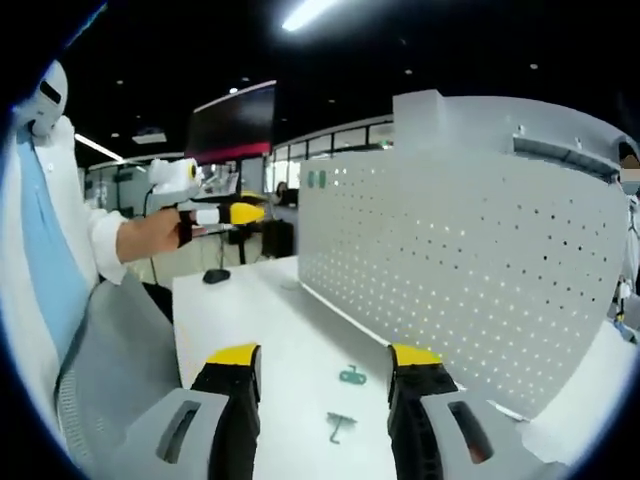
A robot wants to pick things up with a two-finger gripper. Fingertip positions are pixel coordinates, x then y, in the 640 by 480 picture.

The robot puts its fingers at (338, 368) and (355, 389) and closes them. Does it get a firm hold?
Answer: No

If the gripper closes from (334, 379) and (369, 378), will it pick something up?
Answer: Yes

